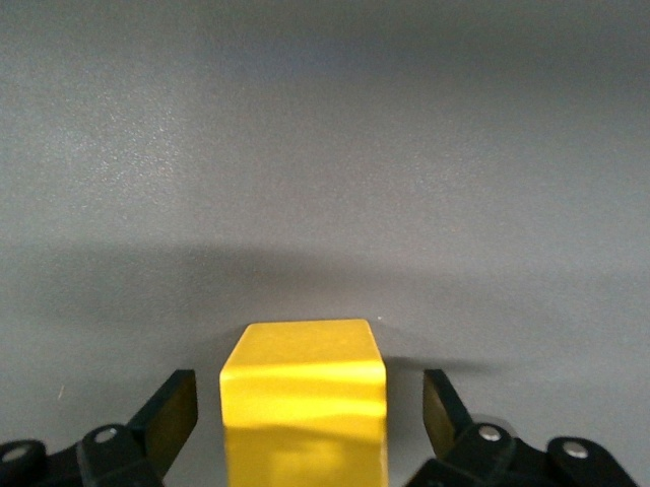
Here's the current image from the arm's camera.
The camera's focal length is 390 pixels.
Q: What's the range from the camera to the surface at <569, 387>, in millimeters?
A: ~166 millimeters.
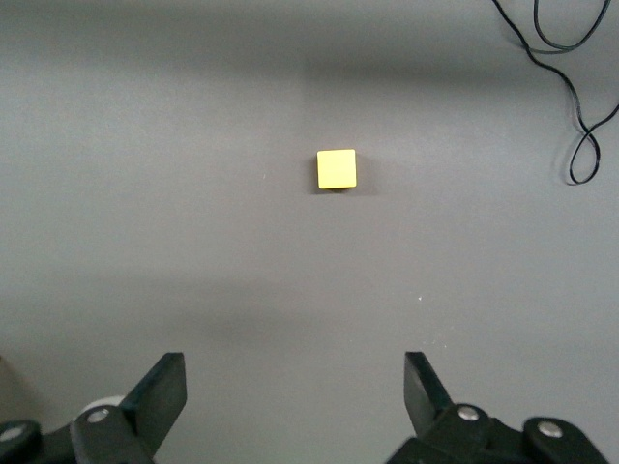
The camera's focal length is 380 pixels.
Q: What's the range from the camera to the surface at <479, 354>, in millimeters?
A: ~568 millimeters.
